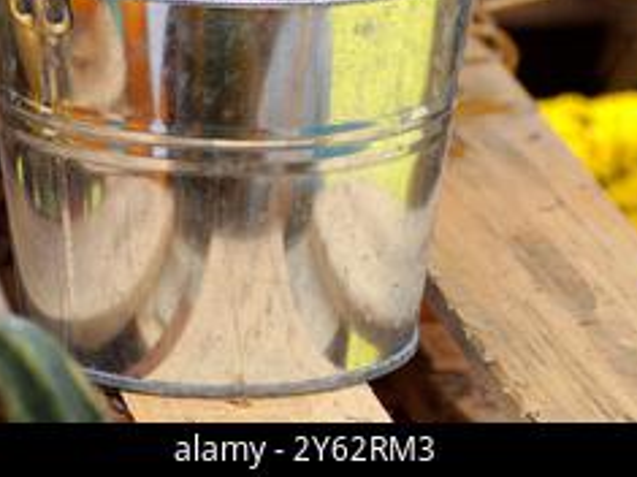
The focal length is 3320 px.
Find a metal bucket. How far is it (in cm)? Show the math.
Location: (223, 177)
Edge pixels: (1, 112), (429, 231)
Apparent size = sqrt((429 - 1)^2 + (231 - 112)^2) = 444 px
Physical size: about 19.5 cm
Distance from the camera = focal length * physical size / apparent size = 3320 * 19.5 / 444 = 145.8 cm
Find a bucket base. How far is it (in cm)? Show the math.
Location: (256, 388)
Edge pixels: (96, 383), (410, 359)
Apparent size = sqrt((410 - 96)^2 + (383 - 359)^2) = 315 px
Physical size: about 14.1 cm
Distance from the camera = focal length * physical size / apparent size = 3320 * 14.1 / 315 = 148.6 cm
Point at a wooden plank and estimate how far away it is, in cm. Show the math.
Location: (261, 407)
Edge pixels: (128, 407), (383, 407)
Apparent size = 383 - 128 = 255 px
Physical size: about 11.3 cm
Distance from the camera = focal length * physical size / apparent size = 3320 * 11.3 / 255 = 147.1 cm
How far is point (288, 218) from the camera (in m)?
1.45
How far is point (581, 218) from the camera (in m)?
1.68
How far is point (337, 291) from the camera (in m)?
1.48
